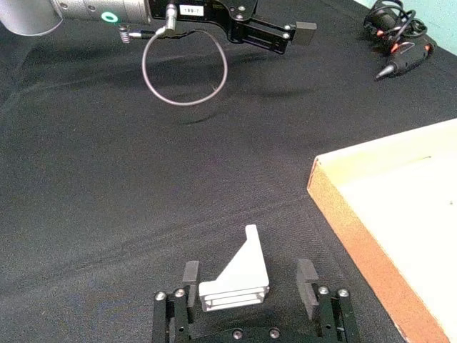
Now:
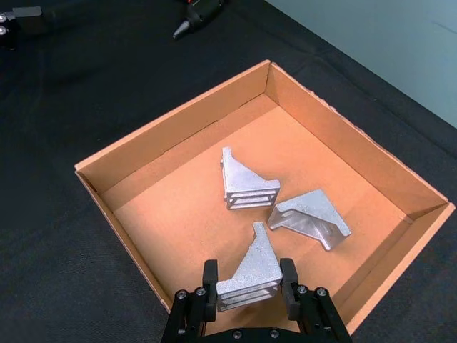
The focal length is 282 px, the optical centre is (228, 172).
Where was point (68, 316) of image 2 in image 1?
[287, 298]
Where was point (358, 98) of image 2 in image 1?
out of view
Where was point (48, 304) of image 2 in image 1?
hidden
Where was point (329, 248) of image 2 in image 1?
out of view
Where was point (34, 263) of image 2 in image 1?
hidden
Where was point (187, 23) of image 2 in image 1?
[392, 67]
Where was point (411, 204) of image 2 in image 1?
out of view
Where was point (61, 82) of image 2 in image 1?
[273, 95]
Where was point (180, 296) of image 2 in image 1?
on the gripper
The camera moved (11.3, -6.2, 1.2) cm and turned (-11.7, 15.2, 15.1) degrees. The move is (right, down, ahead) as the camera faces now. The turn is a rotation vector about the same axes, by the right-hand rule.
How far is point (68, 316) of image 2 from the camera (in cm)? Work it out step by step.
In image 1: (287, 298)
Lens distortion: small
With the camera's turn undone = (287, 298) rotated by (11.7, -15.2, -15.1) degrees = (231, 223)
Shift in x = 231 - 68 = 163 px
Pixels from centre = 231 - 228 = 3 px
Depth = (focal length × move right - pixels from centre × move ahead) / shift = (282 × 11.3 - 3 × 1.2) / 163 = (3186.6 - 3.6) / 163 = 3183 / 163 = 19.5 cm
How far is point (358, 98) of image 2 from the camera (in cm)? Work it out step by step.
In image 1: out of view, so can't triangulate
Depth by eye ≈ 31.0 cm
